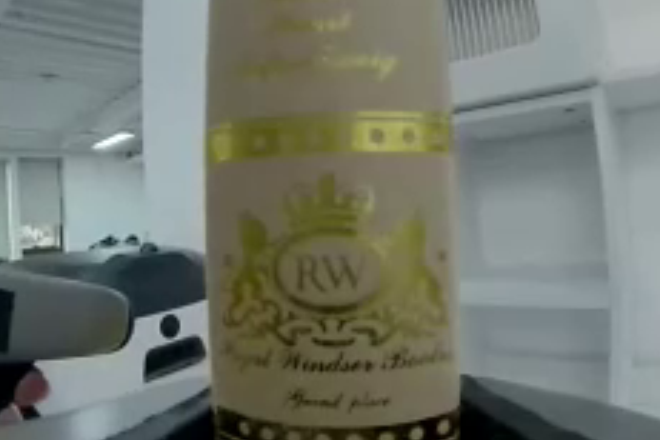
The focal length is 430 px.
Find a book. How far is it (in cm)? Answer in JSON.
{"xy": [332, 215], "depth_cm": 6.5}
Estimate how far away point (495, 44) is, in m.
0.518
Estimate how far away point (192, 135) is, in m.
1.441
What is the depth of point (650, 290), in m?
0.594
